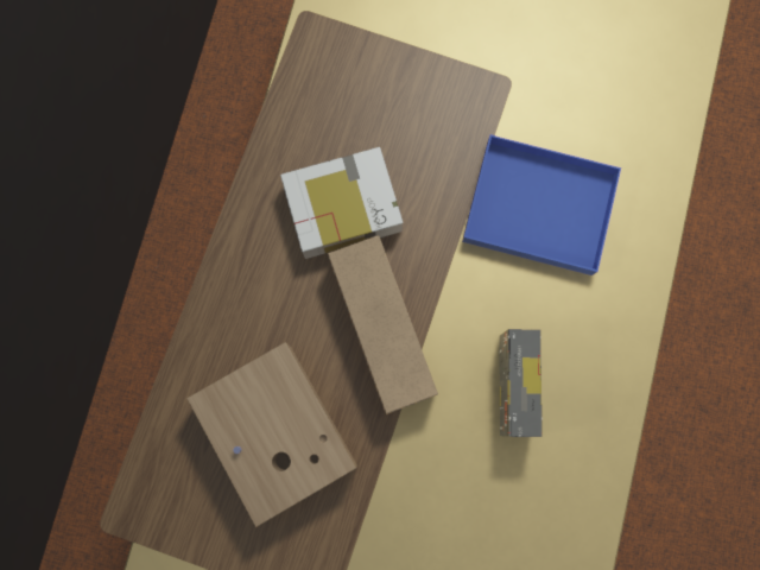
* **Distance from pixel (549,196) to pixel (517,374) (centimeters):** 22
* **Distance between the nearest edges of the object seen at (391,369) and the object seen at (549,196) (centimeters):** 9
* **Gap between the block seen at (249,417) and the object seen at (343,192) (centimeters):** 10
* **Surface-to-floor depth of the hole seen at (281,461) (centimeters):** 3
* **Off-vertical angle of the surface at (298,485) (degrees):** 90
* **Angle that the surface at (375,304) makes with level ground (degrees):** 0
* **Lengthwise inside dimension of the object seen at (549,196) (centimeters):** 15
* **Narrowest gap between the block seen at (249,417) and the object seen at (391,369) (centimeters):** 5
